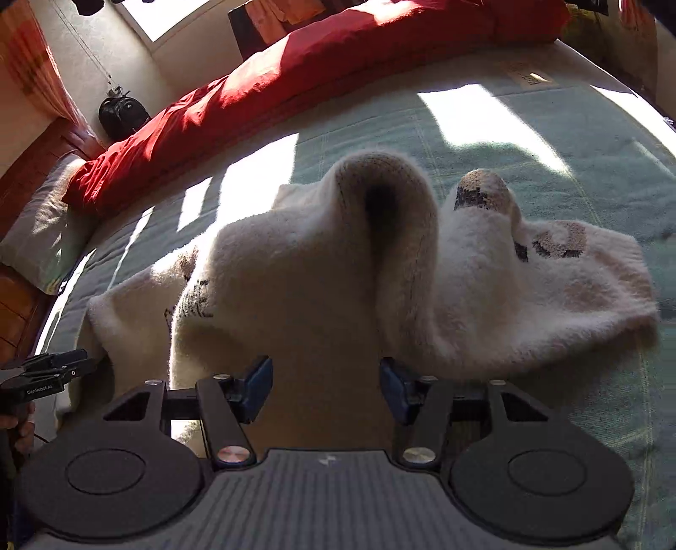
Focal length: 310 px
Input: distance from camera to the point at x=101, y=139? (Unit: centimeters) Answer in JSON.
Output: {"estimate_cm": 133.4}
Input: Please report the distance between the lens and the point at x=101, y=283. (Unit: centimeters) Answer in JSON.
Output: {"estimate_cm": 65.5}
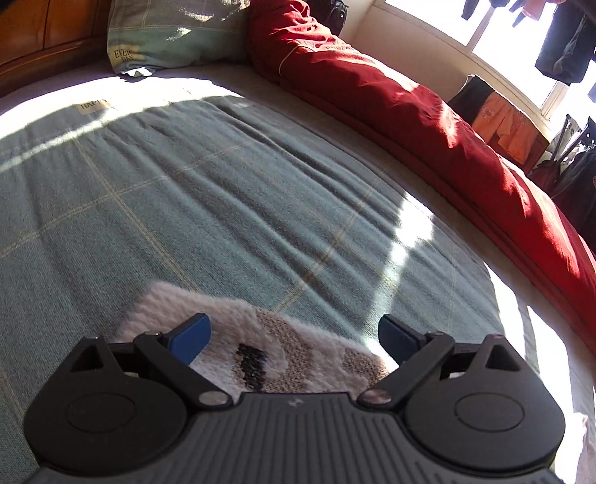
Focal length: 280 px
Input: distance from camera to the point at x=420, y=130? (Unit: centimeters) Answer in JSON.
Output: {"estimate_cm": 48.2}
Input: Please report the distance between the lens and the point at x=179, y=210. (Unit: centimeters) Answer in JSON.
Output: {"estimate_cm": 21.9}
